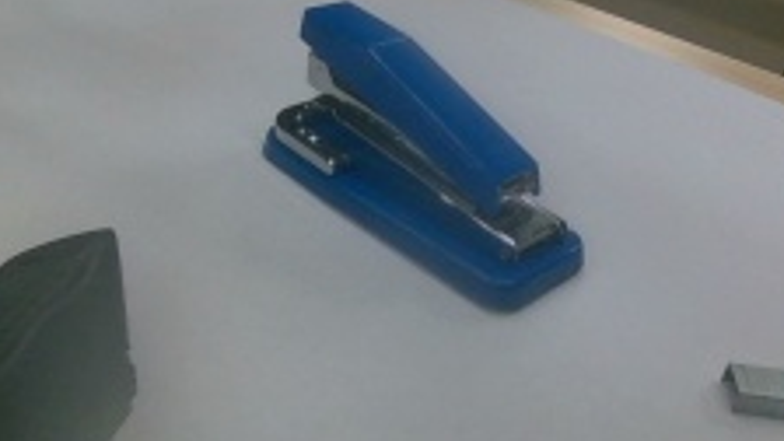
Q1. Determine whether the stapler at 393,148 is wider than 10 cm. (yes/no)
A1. no

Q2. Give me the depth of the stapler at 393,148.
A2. 28.2 cm, roughly.

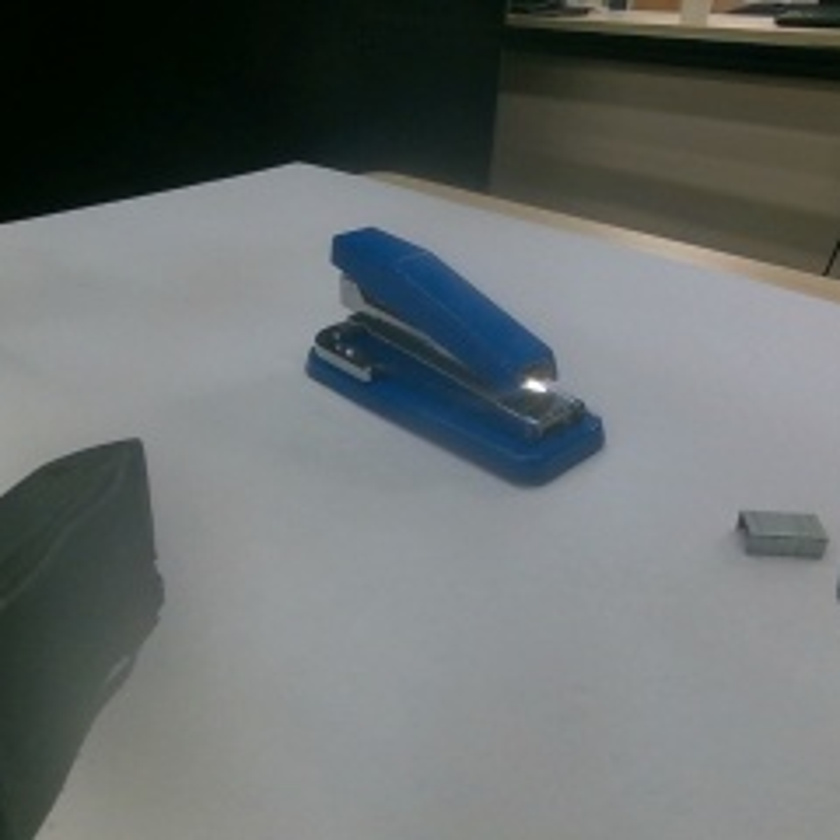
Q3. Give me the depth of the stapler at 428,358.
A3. 30.5 cm, roughly.

